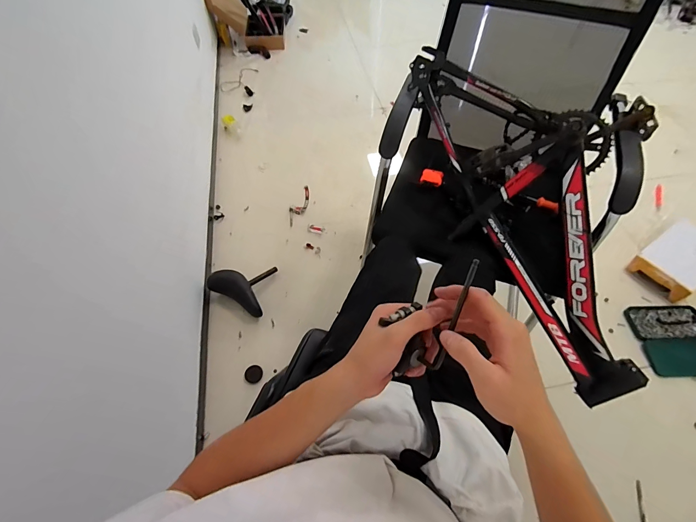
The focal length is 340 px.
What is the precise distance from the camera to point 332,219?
1435 millimetres

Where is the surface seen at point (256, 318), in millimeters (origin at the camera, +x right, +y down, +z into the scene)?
(-320, 201, 1180)

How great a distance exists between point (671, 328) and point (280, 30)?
8.667 feet

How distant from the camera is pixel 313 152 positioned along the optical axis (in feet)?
5.55

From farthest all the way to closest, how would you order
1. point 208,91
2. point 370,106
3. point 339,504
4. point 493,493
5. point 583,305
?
point 370,106, point 208,91, point 583,305, point 493,493, point 339,504

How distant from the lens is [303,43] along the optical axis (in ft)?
7.53

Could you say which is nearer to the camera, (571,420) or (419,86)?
(419,86)

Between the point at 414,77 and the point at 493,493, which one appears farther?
the point at 414,77

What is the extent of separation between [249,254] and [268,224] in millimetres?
172

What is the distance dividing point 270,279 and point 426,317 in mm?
987

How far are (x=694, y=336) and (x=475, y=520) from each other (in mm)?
1269

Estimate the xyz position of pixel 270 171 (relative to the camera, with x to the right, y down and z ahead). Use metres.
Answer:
(-0.369, -0.425, 1.608)

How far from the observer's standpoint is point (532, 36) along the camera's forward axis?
114.4 cm

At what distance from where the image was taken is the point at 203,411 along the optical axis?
39.57 inches

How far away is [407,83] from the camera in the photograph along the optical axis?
0.83 metres

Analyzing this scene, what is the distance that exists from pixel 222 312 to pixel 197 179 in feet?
1.98

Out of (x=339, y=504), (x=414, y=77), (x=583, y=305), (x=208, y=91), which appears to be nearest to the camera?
(x=339, y=504)

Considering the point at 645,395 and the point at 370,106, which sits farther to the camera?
the point at 370,106

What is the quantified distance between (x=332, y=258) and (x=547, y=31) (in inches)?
41.13

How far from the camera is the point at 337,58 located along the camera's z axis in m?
2.15

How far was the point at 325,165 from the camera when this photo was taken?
161.8 cm

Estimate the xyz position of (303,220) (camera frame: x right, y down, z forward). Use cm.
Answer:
(-19.2, -17.0, 143.5)

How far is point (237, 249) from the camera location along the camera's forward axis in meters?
1.33
